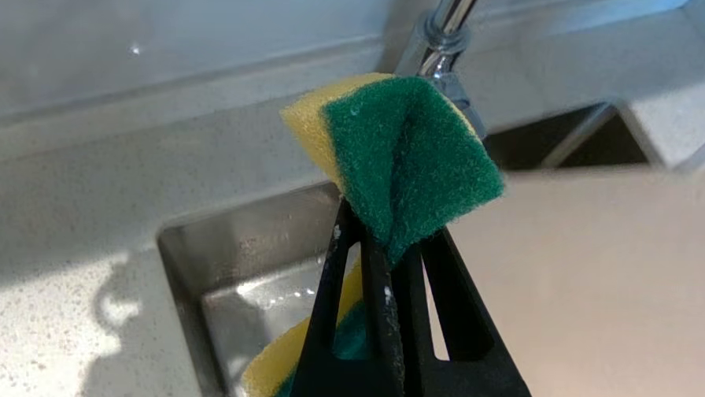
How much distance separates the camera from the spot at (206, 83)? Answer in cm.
45.1
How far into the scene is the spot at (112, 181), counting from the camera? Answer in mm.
433
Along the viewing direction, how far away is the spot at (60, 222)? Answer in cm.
40.9
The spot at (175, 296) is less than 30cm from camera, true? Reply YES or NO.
NO
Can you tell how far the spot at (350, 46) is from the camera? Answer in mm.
490
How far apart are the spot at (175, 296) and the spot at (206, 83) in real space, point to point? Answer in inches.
7.2
